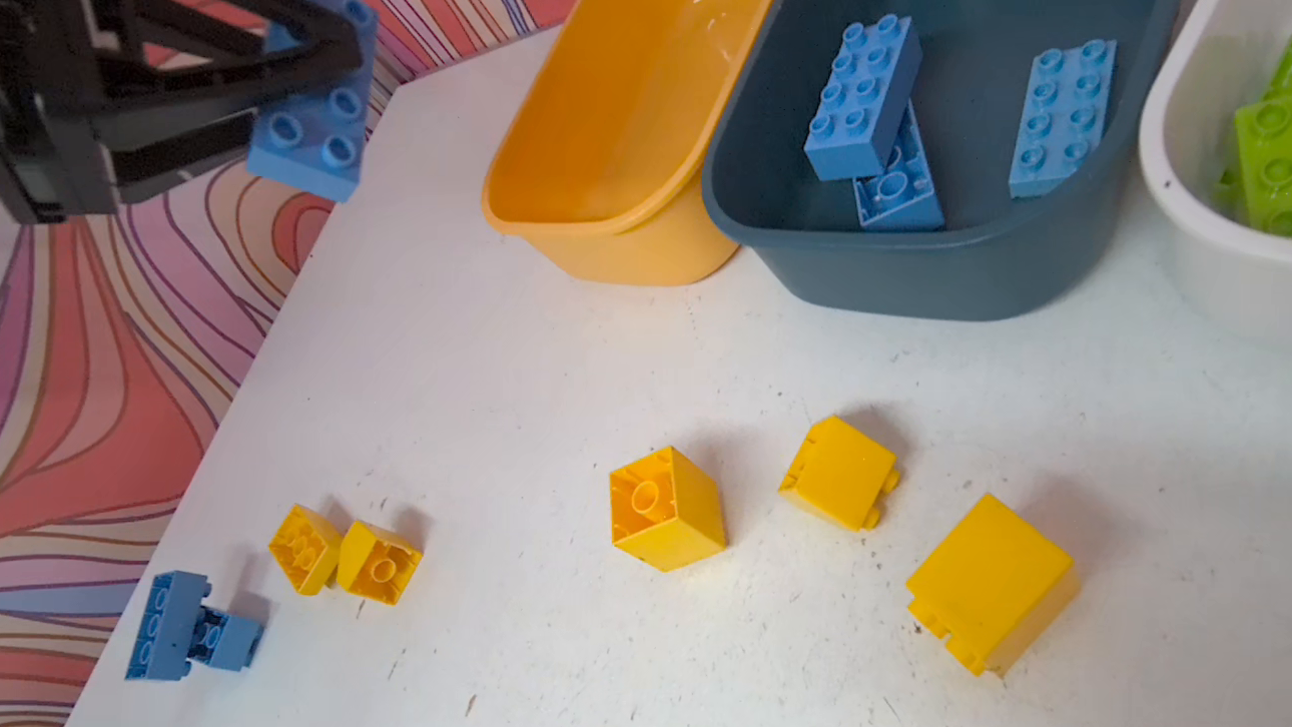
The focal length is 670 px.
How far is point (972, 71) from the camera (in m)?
0.321
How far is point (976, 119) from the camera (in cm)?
30.8
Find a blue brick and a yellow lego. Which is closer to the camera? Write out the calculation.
Blue brick: at (874, 66), depth ≈ 28.8 cm
Yellow lego: at (995, 584), depth ≈ 20.1 cm
Compare the depths: 20.1 < 28.8
Closer: yellow lego
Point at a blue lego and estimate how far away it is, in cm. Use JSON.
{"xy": [1062, 124], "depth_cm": 27.4}
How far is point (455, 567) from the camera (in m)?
0.376
